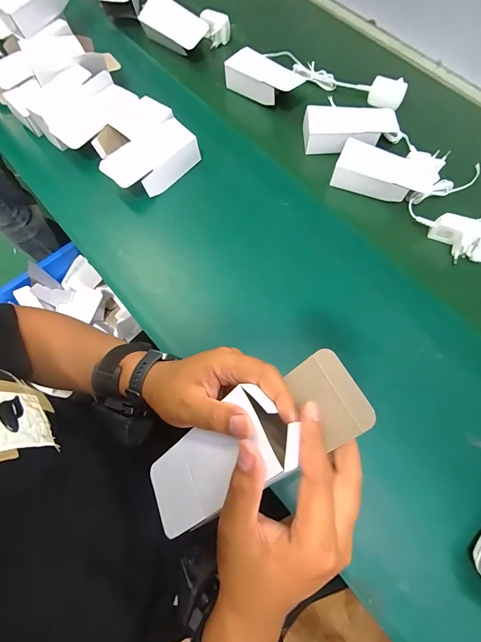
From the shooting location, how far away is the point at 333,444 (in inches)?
8.21

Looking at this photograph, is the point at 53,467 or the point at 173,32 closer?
the point at 53,467

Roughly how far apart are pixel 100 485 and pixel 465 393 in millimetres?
434

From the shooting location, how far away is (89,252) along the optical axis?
465 millimetres

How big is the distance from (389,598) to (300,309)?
357mm

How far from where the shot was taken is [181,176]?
1.666 feet

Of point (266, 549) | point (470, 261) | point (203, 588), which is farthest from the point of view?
point (470, 261)

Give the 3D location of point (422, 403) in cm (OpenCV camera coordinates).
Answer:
(23.4, 10.6, 38.9)

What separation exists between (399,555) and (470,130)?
66.5 centimetres

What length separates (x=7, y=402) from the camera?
0.809 feet

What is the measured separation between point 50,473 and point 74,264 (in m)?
0.820

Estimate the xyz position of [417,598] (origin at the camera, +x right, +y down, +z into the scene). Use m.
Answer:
(0.190, 0.297, 0.324)

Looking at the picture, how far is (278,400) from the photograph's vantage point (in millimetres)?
218

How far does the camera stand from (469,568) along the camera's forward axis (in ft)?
1.058

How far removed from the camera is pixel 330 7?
2.362 feet

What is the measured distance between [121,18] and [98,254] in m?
0.593

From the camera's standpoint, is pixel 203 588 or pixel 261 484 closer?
pixel 261 484

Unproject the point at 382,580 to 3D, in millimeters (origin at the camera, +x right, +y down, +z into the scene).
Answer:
(154, 282, 329)

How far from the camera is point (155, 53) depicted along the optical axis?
641mm

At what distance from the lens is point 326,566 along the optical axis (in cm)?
17.8

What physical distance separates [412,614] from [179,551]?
0.860 ft

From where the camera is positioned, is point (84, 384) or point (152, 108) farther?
point (152, 108)

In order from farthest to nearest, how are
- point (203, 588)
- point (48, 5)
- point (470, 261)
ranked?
point (48, 5)
point (470, 261)
point (203, 588)
